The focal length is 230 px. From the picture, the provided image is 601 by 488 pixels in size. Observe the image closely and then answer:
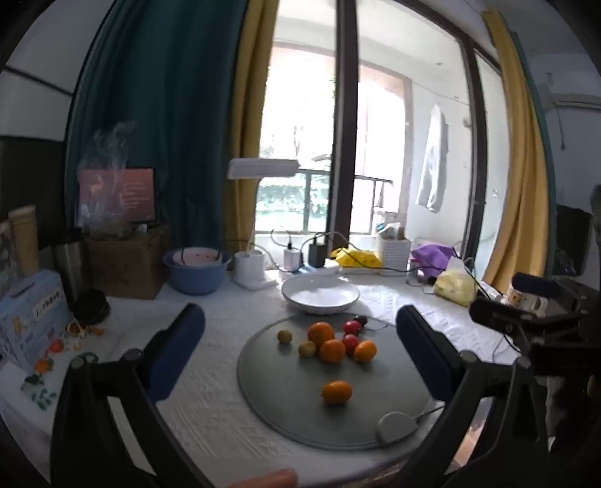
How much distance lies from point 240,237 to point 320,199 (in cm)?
34.9

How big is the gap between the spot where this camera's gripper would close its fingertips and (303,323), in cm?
31.8

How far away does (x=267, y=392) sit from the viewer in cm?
25.2

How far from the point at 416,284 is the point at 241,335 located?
506 mm

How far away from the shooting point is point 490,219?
3.995 ft

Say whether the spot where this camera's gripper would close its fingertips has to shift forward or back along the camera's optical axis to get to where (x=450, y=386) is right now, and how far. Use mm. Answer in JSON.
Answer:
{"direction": "back", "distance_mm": 75}

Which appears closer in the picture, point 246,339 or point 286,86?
point 246,339

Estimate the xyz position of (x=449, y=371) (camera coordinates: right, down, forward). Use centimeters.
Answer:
(5.3, 4.5, 5.8)

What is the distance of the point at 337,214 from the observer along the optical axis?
0.748m

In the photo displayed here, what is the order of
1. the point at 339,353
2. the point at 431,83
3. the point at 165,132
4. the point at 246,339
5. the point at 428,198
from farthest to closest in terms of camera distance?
the point at 428,198, the point at 431,83, the point at 165,132, the point at 246,339, the point at 339,353

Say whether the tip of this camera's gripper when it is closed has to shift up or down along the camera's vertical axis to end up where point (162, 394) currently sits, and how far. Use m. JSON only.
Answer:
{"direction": "down", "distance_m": 0.022}

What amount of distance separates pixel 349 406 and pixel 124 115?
794mm

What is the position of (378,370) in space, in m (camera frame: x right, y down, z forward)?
(0.123, 0.195, 0.296)

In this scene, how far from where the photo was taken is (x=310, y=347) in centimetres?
32.4

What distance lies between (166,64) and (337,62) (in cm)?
57.8

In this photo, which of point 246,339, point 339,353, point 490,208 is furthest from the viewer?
point 490,208

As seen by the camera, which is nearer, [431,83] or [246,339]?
[246,339]

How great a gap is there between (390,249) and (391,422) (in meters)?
0.532

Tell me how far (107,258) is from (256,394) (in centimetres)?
40.6

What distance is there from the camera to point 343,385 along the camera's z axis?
9.45 inches

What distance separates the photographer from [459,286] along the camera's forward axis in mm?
477

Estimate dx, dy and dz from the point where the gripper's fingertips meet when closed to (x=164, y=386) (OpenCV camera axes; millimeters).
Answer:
(-50, 19, -67)

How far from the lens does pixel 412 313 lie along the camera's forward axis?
0.093 m

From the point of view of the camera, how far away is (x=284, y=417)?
21.4 centimetres

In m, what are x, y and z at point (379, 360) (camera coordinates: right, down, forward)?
(0.133, 0.190, 0.319)

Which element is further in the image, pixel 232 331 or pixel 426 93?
pixel 426 93

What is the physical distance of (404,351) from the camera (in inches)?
13.17
